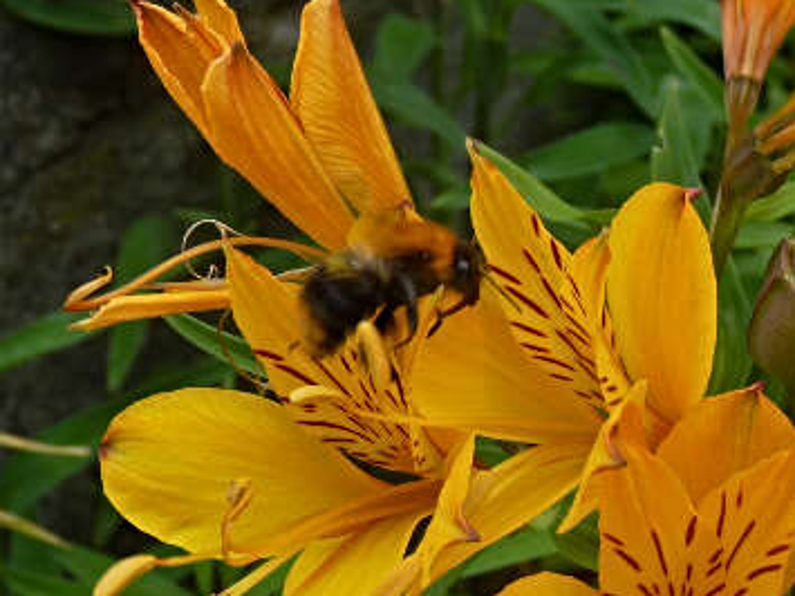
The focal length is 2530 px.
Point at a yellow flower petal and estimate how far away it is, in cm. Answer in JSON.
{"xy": [216, 458], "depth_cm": 27.5}
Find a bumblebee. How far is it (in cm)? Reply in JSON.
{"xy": [390, 283], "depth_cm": 26.2}
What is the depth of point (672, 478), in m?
0.246
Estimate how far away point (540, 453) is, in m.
0.266
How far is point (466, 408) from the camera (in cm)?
26.2
